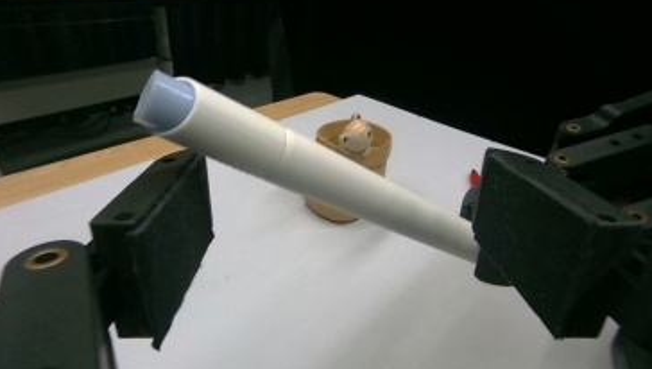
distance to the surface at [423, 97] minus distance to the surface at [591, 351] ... 0.94 m
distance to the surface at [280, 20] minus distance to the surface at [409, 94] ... 0.32 m
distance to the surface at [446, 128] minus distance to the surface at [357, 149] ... 0.28 m
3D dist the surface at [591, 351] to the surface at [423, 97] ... 1.02 m
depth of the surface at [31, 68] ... 1.74 m
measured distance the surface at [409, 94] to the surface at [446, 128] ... 0.67 m
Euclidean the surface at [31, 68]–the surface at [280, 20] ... 1.19 m
